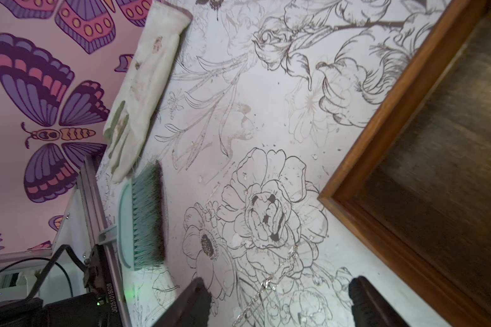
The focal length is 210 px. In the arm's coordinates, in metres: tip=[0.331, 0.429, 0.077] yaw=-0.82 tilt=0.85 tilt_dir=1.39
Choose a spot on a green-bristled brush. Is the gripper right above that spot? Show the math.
Green-bristled brush: at (141, 247)
Going straight down, the gripper lands at: (330, 264)
Gap right in the image ≈ -0.252 m
Gap up in the image ≈ -0.012 m (measured in the arm's xy plane; from this camera angle, the point appears above the landing spot)
Image right, in the arm's axes = (cos(yaw), sin(yaw)) = (cos(-0.82), sin(-0.82)) = (0.682, -0.731)
Image up, in the arm's axes = (-sin(yaw), cos(yaw)) = (0.731, 0.682)
Move = gap right × image right + gap up × image up = -0.252 × (0.682, -0.731) + (-0.012) × (0.731, 0.682) = (-0.181, 0.176) m
Goal = tip + move = (0.331, 0.429) + (-0.181, 0.176) = (0.150, 0.605) m
Length of the move = √((-0.181)² + 0.176²) = 0.252 m
Lined up (within 0.02 m)? 0.252 ≥ 0.02, so no
